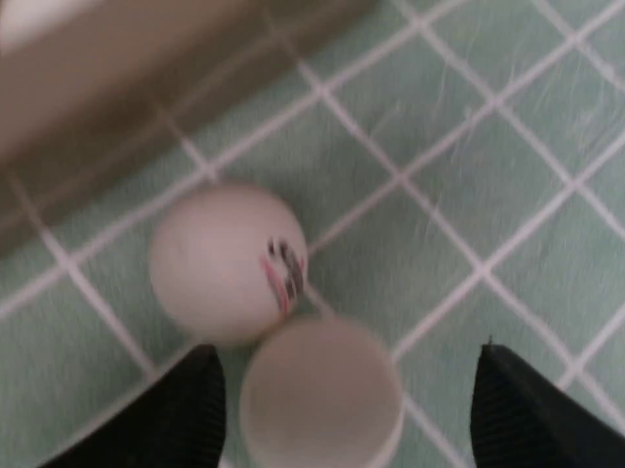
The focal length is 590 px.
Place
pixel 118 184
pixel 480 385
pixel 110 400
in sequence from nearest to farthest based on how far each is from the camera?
pixel 480 385, pixel 110 400, pixel 118 184

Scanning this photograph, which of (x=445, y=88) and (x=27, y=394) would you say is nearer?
(x=27, y=394)

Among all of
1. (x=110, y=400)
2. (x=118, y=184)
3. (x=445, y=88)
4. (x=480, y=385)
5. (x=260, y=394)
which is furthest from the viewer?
(x=445, y=88)

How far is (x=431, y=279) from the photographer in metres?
0.179

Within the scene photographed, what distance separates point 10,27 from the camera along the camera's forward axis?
154 millimetres

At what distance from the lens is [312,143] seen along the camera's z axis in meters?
0.191

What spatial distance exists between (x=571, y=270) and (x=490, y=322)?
0.114 feet

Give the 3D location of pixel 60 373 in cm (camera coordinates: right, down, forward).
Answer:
(-6.5, 3.6, 15.6)

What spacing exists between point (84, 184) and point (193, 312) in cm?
5.9

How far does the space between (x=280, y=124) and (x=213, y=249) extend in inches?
2.59

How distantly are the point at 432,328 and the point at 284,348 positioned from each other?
0.054 meters

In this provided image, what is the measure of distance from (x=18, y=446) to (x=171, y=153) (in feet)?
0.294

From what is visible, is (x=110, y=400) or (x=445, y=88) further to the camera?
(x=445, y=88)

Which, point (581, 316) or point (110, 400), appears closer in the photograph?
point (110, 400)

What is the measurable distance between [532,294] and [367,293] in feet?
0.176

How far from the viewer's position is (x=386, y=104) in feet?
0.655

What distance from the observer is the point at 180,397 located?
93mm

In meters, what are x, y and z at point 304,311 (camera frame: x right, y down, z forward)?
(-0.002, 0.022, 0.170)

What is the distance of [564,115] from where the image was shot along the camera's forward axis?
210mm

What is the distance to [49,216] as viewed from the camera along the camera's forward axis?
16.7 centimetres

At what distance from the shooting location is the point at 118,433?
0.275ft

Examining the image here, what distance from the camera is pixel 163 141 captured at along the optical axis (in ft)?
0.591

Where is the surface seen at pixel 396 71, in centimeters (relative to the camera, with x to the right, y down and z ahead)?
(3.0, -5.7, 20.6)
